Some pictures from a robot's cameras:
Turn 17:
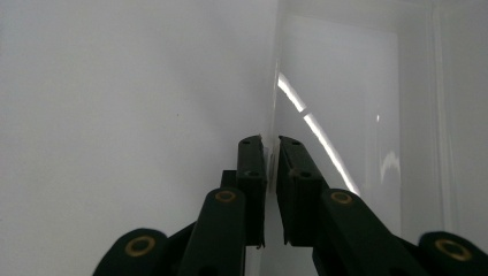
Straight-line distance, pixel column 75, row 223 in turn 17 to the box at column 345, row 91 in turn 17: 13 centimetres.
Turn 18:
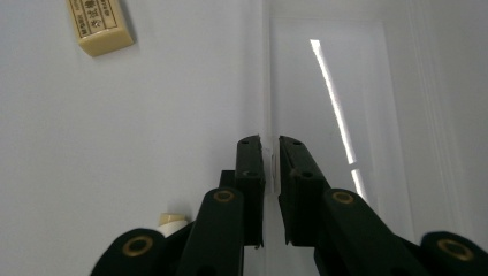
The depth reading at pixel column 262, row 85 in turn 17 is 12 centimetres.
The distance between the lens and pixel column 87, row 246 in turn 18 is 11 centimetres.
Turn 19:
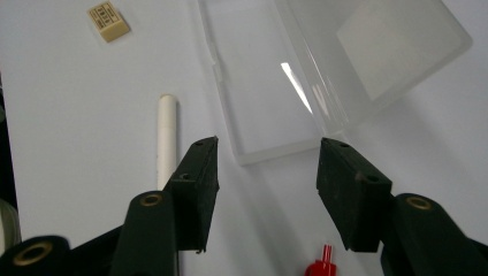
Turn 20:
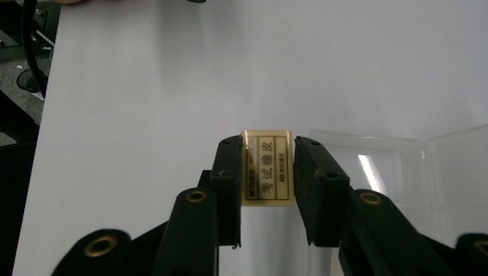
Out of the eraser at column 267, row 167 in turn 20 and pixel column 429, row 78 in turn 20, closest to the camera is the eraser at column 267, row 167 in turn 20.
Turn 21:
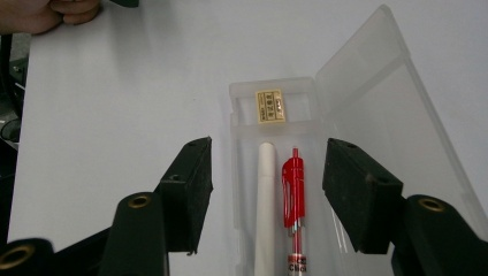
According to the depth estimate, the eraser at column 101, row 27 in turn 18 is 12 centimetres from the camera.
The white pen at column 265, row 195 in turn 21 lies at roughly 18 centimetres from the camera.
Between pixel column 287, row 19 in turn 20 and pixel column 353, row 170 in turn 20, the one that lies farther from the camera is pixel column 287, row 19 in turn 20.
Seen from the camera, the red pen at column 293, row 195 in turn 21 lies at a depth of 18 centimetres.
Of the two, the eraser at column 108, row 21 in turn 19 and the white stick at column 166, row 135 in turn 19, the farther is the eraser.
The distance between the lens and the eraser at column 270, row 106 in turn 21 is 21 centimetres.
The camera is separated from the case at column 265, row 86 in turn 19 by 19 centimetres.
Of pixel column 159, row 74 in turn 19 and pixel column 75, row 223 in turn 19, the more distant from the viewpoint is pixel column 159, row 74 in turn 19.
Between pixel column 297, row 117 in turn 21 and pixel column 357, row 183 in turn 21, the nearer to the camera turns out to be pixel column 357, row 183 in turn 21.
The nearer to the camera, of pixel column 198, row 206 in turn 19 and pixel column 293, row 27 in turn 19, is pixel column 198, row 206 in turn 19.
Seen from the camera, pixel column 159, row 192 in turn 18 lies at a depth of 11 centimetres.
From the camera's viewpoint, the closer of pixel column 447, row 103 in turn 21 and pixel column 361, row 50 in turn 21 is pixel column 361, row 50 in turn 21.
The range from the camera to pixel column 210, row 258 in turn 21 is 17 centimetres.
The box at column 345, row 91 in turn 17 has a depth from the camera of 11 centimetres.
